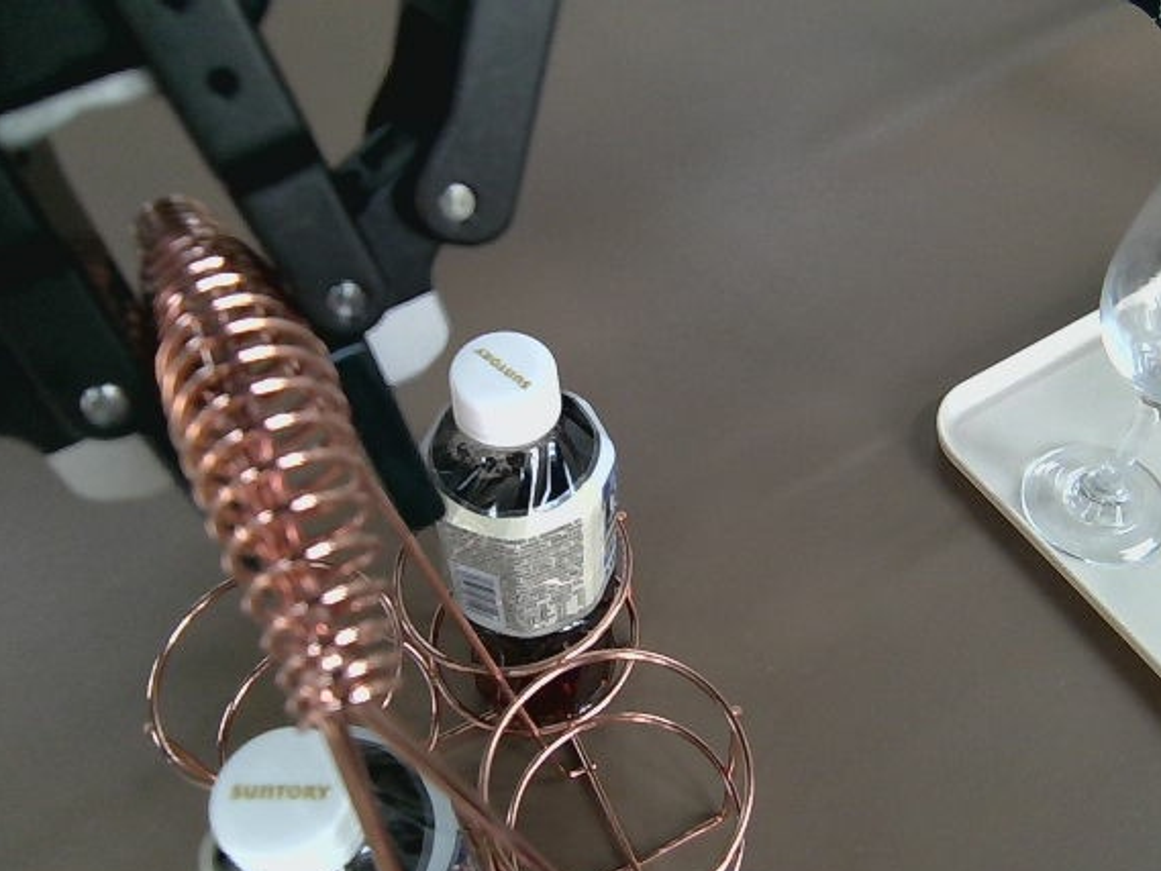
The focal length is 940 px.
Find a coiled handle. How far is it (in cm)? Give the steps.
Location: (258, 470)
Opposite edges: (189, 482), (349, 420)
Span in the image = sqrt((349 - 189)**2 + (482 - 420)**2) = 172 px
True span ~ 1.9 cm
Distance from the camera = focal length * true span / span in the image = 940 * 1.9 / 172 = 10.4 cm
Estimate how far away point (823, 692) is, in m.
0.42
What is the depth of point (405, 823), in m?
0.23
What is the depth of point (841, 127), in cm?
64.1
